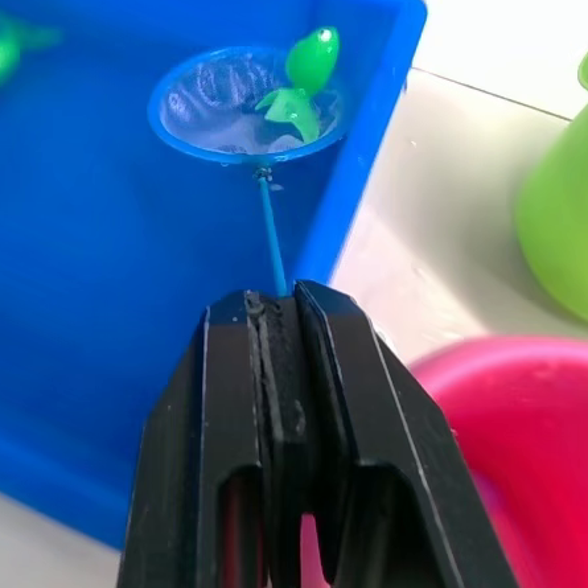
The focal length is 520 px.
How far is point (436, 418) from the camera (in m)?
0.06
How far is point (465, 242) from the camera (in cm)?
24.0
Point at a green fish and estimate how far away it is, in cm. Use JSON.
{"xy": [312, 60], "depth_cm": 19.6}
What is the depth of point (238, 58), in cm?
20.7
